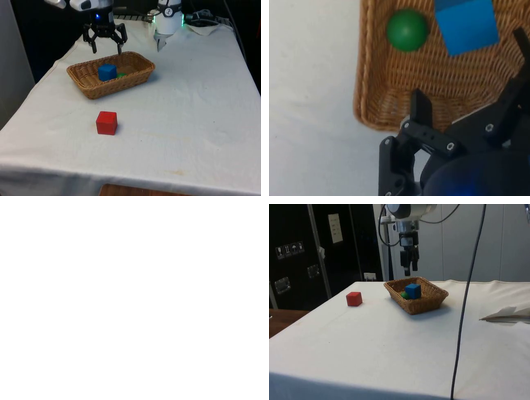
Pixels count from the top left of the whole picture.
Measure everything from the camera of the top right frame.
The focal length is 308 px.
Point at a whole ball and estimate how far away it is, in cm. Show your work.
Pixel: (407, 29)
Opposite edges: (387, 22), (426, 38)
Span in the image = sqrt((426 - 387)^2 + (38 - 22)^2) = 42 px
Actual span ≈ 4.2 cm
Depth = focal length * actual span / span in the image = 308 * 4.2 / 42 = 30.8 cm
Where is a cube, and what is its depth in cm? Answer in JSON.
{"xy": [465, 18], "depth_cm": 27.4}
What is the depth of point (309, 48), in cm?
38.0
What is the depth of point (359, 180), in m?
0.582
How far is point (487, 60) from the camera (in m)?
0.374
